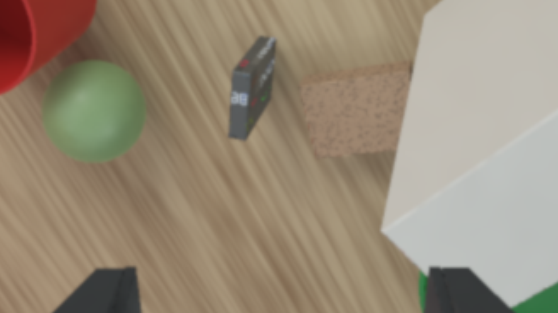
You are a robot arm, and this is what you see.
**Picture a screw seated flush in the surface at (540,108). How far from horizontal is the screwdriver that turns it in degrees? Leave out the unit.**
0

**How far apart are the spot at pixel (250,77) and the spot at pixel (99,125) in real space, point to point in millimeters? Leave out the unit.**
89

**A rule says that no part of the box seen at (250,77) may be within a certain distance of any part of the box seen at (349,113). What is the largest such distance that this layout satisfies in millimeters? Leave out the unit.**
17

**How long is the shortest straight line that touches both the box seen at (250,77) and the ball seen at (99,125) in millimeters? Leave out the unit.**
57

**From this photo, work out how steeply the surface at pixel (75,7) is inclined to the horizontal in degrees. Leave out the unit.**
88

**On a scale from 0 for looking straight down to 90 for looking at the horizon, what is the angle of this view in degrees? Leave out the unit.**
31

